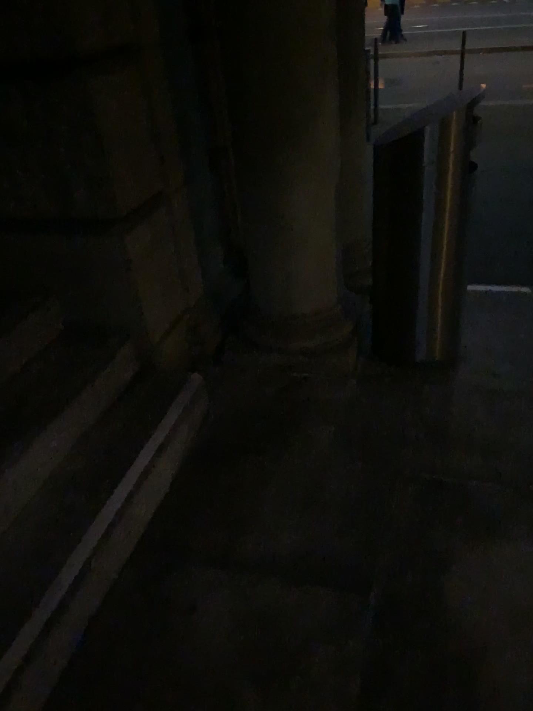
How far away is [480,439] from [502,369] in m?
0.46

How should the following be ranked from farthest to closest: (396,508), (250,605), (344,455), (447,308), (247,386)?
1. (247,386)
2. (447,308)
3. (344,455)
4. (396,508)
5. (250,605)

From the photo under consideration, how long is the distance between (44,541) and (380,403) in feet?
4.22

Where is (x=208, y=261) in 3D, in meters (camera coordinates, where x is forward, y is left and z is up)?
(2.67, 0.26, 0.39)

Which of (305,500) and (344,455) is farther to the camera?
(344,455)

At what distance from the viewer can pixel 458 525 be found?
69.1 inches

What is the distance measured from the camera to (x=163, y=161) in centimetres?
228

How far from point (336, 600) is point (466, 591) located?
35 centimetres

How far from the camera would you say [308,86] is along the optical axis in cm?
204

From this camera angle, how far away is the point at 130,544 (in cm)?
178

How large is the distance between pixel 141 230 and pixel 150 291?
235mm

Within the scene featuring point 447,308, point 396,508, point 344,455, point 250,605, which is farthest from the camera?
point 447,308

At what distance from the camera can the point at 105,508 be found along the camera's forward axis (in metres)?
1.74

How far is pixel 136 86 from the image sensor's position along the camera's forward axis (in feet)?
6.86

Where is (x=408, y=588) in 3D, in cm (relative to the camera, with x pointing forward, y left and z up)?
(159, -39, -65)

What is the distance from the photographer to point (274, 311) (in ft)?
8.16

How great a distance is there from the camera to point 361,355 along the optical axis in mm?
2555

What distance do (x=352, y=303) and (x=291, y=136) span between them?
3.40ft

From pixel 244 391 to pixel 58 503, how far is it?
902 mm

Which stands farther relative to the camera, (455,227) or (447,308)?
(447,308)

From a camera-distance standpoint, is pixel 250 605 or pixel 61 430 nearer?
pixel 250 605

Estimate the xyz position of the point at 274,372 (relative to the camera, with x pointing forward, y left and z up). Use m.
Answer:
(2.55, -0.04, -0.11)

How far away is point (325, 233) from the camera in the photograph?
2322mm
